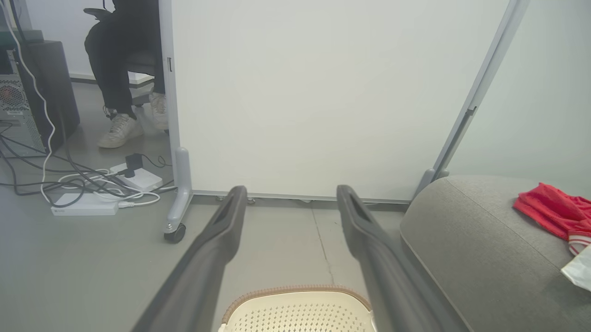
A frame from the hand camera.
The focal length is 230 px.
Q: Find the depth of the seated person at [113, 60]. Roughly is fine.
A: 103 cm
Q: How much more remote from the camera is the surface at [445, 83] than the surface at [278, 33]? Roughly is fine.
A: 15 cm
Q: I want to know how far the surface at [162, 150] is from the seated person at [113, 60]. Roughly is fine.
A: 47 cm
Q: distance camera the surface at [162, 150]
Roughly is fine.
A: 116 cm
Q: From where this photo was taken, how far away is the surface at [353, 98]? Roughly is fine.
A: 70 cm
Q: How far back from the lens is the surface at [281, 211]? Roughly is fine.
A: 85 cm
